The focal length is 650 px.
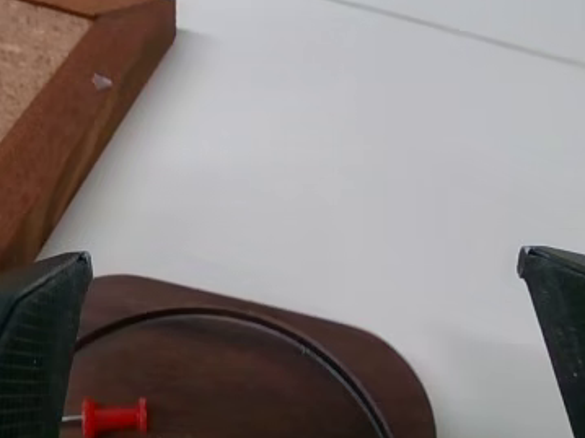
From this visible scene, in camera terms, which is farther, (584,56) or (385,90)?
(584,56)

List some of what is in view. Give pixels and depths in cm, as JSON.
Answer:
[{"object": "tray", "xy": [380, 393], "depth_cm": 14.1}]

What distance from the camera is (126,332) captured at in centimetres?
13.7

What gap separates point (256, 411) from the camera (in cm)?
13.2

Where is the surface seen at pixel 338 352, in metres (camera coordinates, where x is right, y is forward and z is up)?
(0.010, 0.145, -0.030)

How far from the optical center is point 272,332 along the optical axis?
0.473 feet

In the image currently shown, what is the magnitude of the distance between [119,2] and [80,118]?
0.050m

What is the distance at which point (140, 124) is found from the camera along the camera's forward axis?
0.184 meters

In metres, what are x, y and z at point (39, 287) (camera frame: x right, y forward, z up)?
(-0.033, 0.079, -0.009)

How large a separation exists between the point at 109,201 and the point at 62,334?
0.085 meters

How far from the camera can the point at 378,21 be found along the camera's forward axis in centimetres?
23.0

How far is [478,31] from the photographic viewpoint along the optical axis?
23.5cm

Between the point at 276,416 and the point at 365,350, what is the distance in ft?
0.090

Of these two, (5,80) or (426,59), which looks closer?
(5,80)

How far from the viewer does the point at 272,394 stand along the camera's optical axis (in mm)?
135

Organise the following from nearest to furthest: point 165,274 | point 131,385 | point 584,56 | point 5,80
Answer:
point 131,385
point 165,274
point 5,80
point 584,56

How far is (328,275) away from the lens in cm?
16.3

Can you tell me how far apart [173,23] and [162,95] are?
0.029 meters
